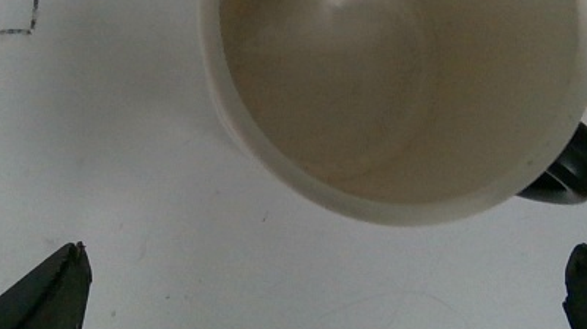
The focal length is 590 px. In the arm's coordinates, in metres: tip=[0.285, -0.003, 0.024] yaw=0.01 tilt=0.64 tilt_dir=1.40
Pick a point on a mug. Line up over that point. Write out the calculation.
Mug: pixel (401, 21)
Where the gripper would land: (241, 216)
Offset right in the image ~ 0.057 m
Offset up in the image ~ 0.072 m
Image right, in the arm's axes = (cos(yaw), sin(yaw)) = (cos(0.01), sin(0.01)) = (1.000, 0.010)
Image up, in the arm's axes = (-sin(yaw), cos(yaw)) = (-0.010, 1.000)
Move = offset right * image right + offset up * image up = 0.057 * (1.000, 0.010) + 0.072 * (-0.010, 1.000) = (0.056, 0.073) m
Goal = tip + move = (0.285, -0.003) + (0.056, 0.073) = (0.341, 0.070) m
Distance to move = sqrt(0.056**2 + 0.073**2) = 0.092 m
Lined up before the move (within 0.02 m)? 0.092 >= 0.02, so no
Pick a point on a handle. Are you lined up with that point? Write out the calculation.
Handle: pixel (571, 179)
Where the gripper would land: (241, 216)
Offset right in the image ~ 0.081 m
Offset up in the image ~ 0.014 m
Image right, in the arm's axes = (cos(yaw), sin(yaw)) = (cos(0.01), sin(0.01)) = (1.000, 0.010)
Image up, in the arm's axes = (-sin(yaw), cos(yaw)) = (-0.010, 1.000)
Move = offset right * image right + offset up * image up = 0.081 * (1.000, 0.010) + 0.014 * (-0.010, 1.000) = (0.081, 0.015) m
Goal = tip + move = (0.285, -0.003) + (0.081, 0.015) = (0.366, 0.012) m
Distance to move = sqrt(0.081**2 + 0.015**2) = 0.082 m
Lined up (within 0.02 m)? 0.082 >= 0.02, so no
